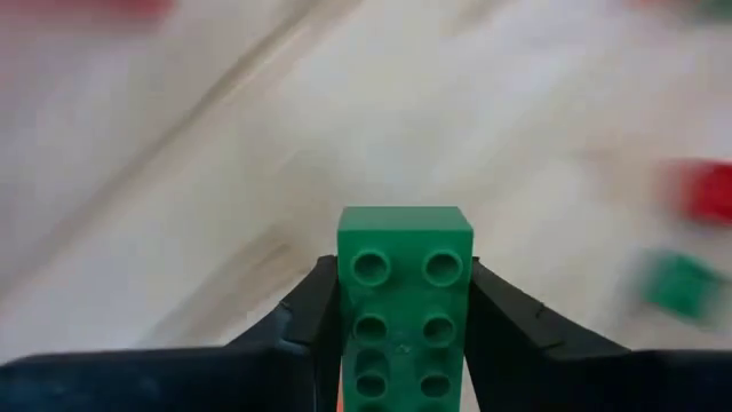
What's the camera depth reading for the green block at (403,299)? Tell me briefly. The depth is 8.7 cm.
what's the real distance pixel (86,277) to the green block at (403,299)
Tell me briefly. Best guess: 15.1 cm.
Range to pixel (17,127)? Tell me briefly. Looks like 14.9 cm.
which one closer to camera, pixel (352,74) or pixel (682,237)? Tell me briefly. Closer: pixel (352,74)
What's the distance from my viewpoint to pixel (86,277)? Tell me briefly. About 16.0 cm from the camera.
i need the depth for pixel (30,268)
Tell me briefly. It's roughly 15.5 cm from the lens.
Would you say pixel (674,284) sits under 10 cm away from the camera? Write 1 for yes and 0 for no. 0
